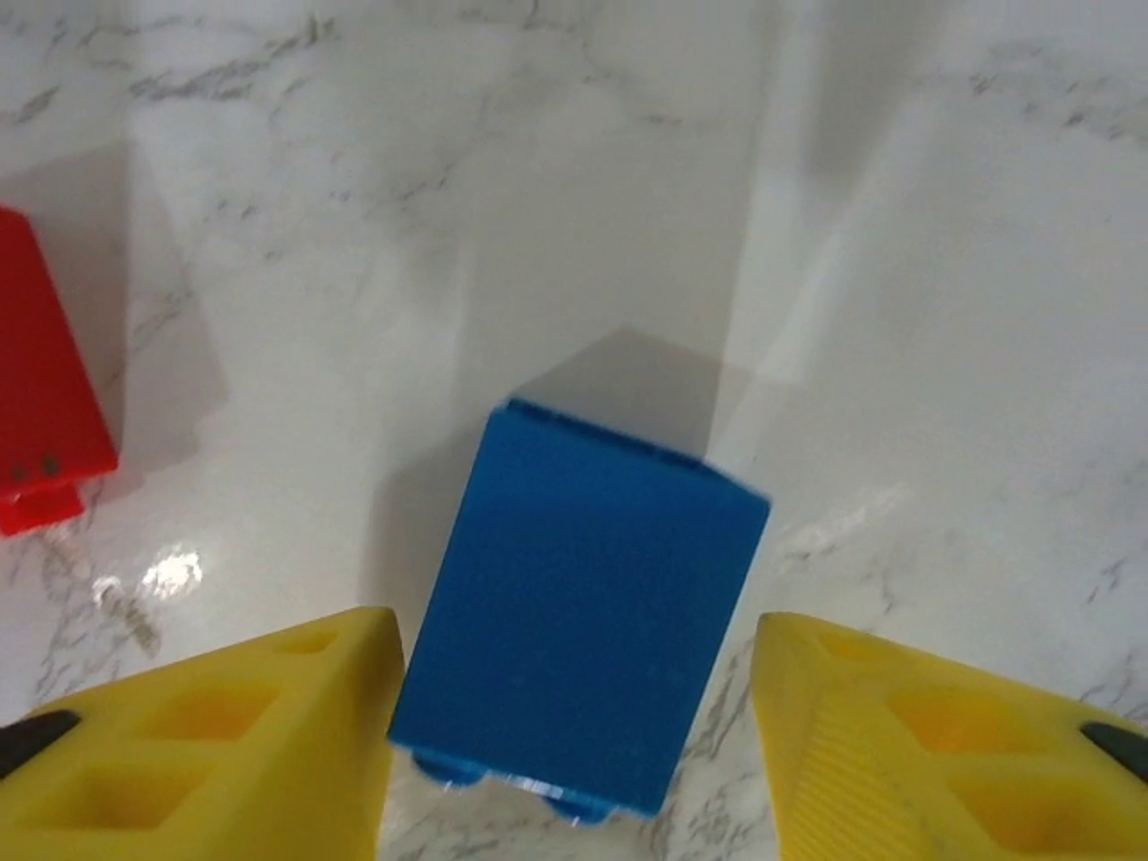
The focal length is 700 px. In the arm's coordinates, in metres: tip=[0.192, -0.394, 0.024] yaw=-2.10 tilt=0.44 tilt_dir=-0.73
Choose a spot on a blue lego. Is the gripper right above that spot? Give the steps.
Blue lego: pixel (583, 592)
Spot straight below the gripper: (578, 646)
Offset right in the picture: about -0.001 m
Offset up in the picture: about 0.014 m
Picture right, in the arm's axes = (cos(yaw), sin(yaw)) = (cos(-2.10), sin(-2.10)) = (-0.505, -0.863)
Picture up, in the arm's axes = (-sin(yaw), cos(yaw)) = (0.863, -0.505)
Move = offset right * picture right + offset up * picture up = -0.001 * (-0.505, -0.863) + 0.014 * (0.863, -0.505) = (0.013, -0.006) m
New position = tip + move = (0.192, -0.394) + (0.013, -0.006) = (0.205, -0.400) m
Length of the move = sqrt(0.013^2 + (-0.006)^2) = 0.014 m
Lined up (within 0.02 m)? 0.014 < 0.02, so yes
